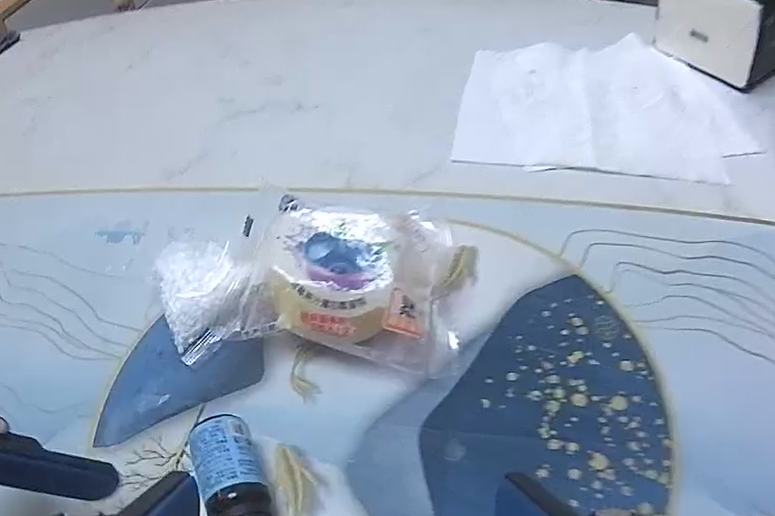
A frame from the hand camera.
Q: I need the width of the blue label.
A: 1 inch
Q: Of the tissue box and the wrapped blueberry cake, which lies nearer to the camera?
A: the wrapped blueberry cake
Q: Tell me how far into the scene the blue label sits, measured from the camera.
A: 9 inches
